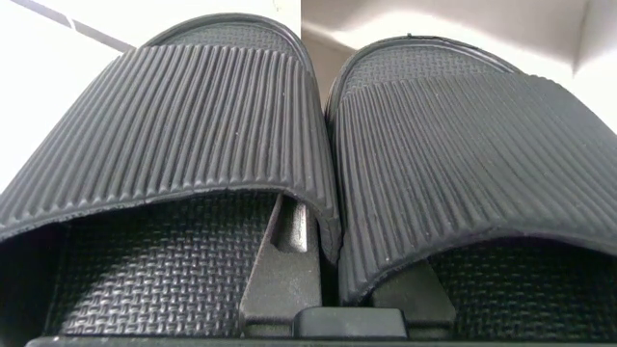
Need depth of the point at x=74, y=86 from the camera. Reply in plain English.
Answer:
Depth: 44.2 inches.
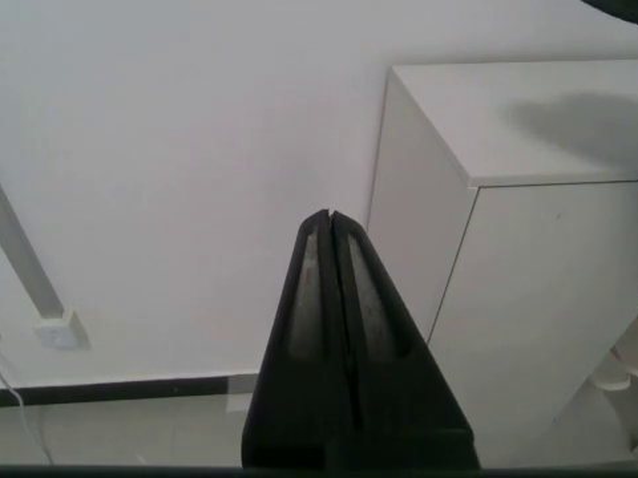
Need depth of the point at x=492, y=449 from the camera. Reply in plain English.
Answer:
Depth: 27.3 inches.
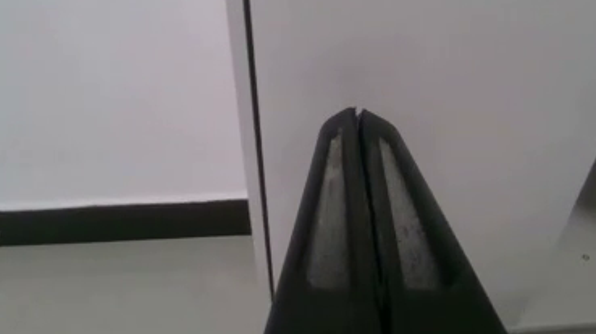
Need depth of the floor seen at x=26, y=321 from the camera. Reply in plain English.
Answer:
Depth: 26.5 inches.
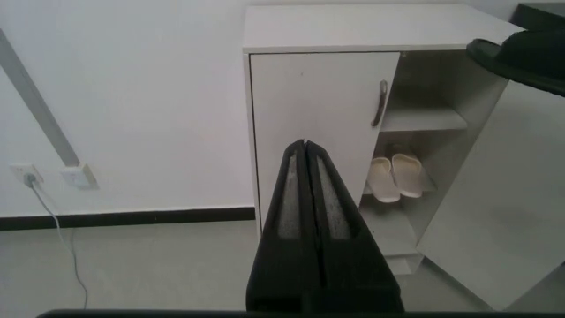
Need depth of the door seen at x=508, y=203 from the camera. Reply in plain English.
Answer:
Depth: 23.5 inches.
